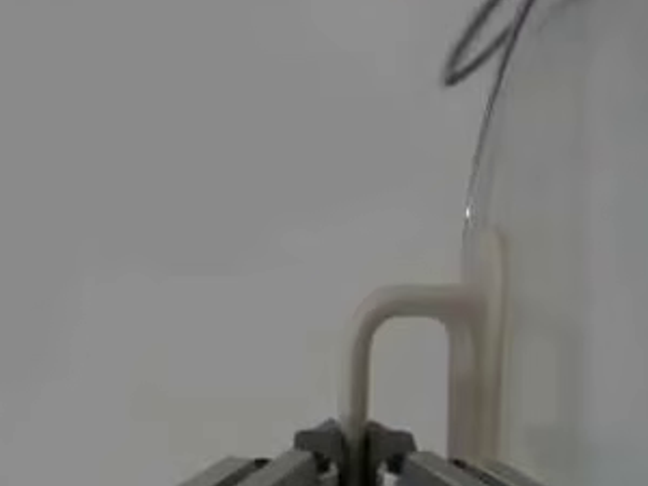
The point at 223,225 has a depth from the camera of 56.2 cm.
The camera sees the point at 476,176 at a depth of 56.2 cm.
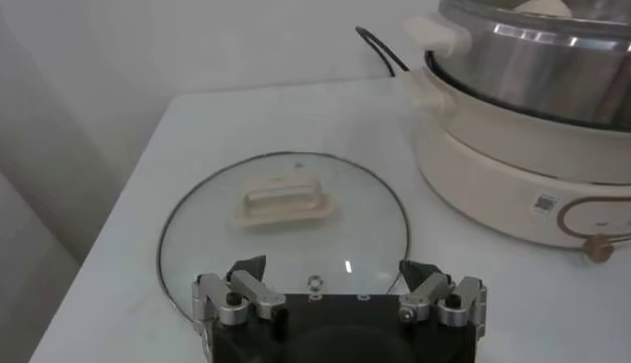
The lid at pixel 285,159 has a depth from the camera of 47.2 cm.
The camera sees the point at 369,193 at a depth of 41.0 cm.
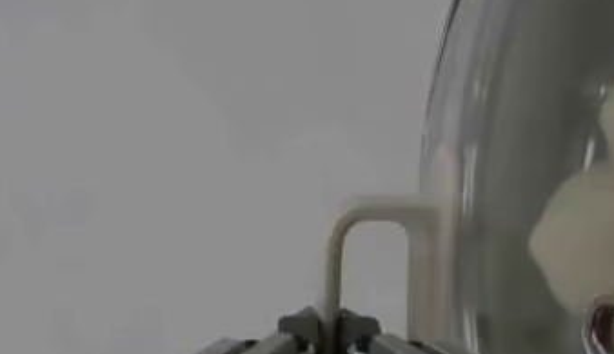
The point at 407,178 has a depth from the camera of 52.8 cm.
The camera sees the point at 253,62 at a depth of 52.4 cm.
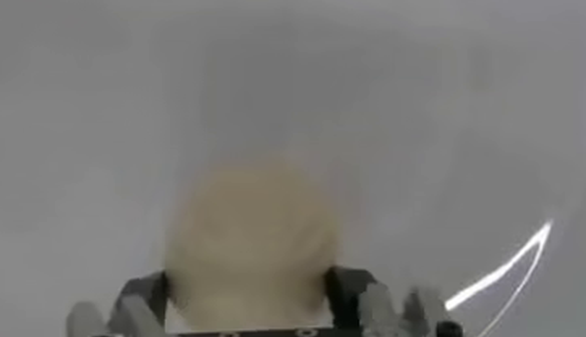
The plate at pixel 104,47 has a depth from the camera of 23.1 cm.
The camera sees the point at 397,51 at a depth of 26.1 cm.
